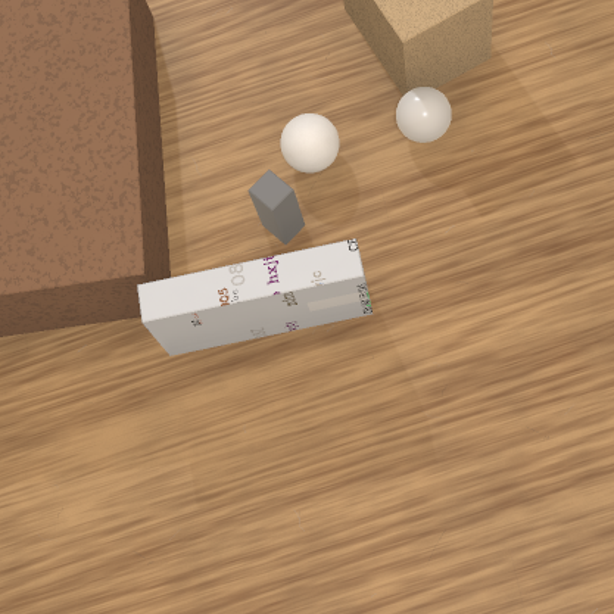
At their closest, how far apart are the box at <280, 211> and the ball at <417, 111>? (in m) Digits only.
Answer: 0.095
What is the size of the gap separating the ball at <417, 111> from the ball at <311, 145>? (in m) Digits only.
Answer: 0.043
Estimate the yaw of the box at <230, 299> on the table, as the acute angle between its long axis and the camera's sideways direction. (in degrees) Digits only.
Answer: 10
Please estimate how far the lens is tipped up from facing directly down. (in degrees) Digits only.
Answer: 20
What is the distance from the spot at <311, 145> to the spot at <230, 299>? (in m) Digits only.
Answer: 0.141
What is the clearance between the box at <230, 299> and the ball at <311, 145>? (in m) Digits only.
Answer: 0.083
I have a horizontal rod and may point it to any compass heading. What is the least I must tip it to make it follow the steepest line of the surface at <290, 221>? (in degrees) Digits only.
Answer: 90
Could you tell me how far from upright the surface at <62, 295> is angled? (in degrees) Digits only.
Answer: 0
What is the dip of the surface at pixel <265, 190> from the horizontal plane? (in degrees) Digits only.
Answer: 1
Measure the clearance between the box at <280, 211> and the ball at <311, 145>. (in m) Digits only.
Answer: 0.024
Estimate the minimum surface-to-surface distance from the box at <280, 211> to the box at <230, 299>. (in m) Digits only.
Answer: 0.038
